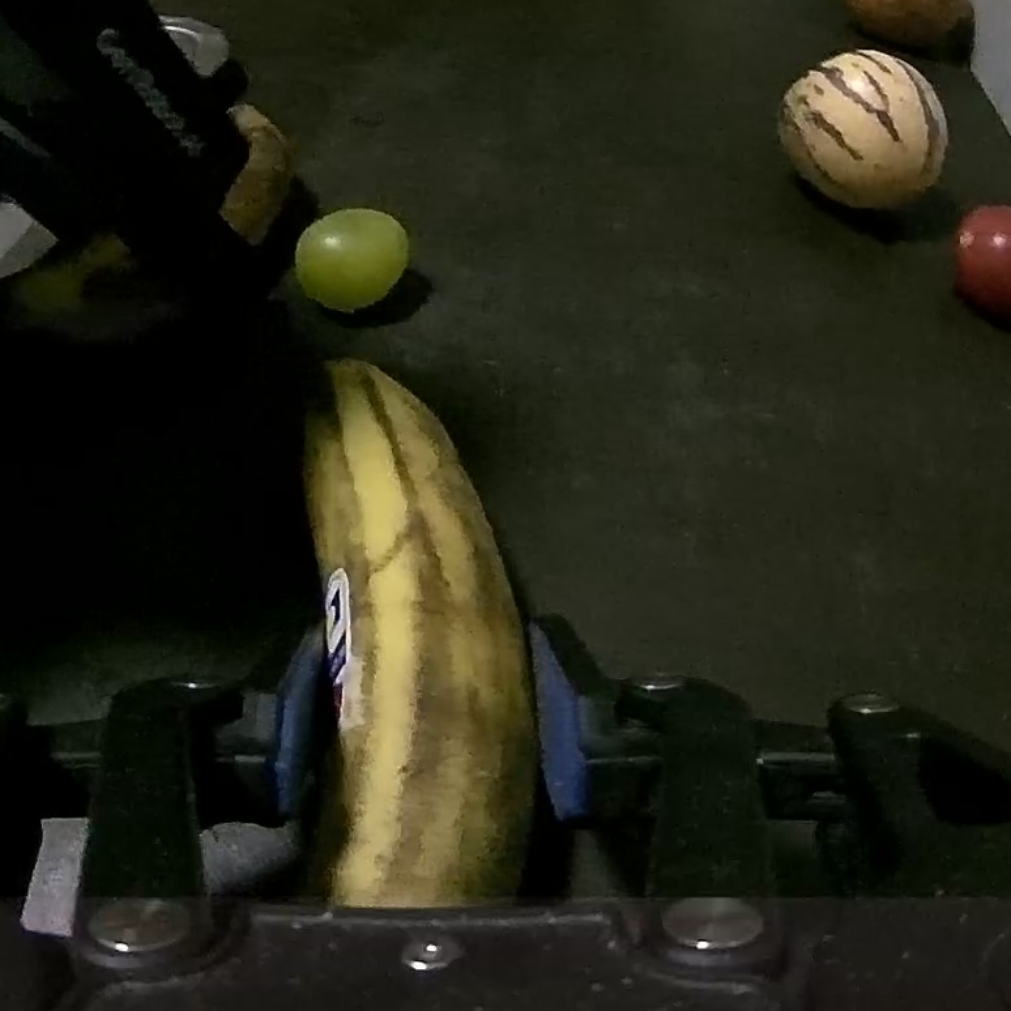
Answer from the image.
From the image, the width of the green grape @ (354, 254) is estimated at 2.8 cm.
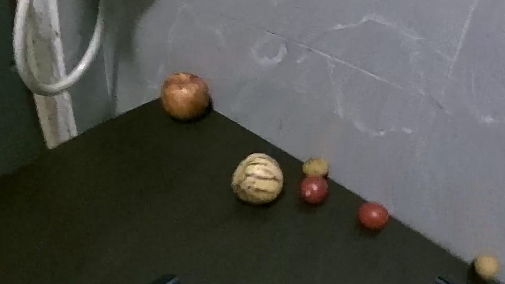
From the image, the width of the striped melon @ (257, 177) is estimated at 5.1 cm.
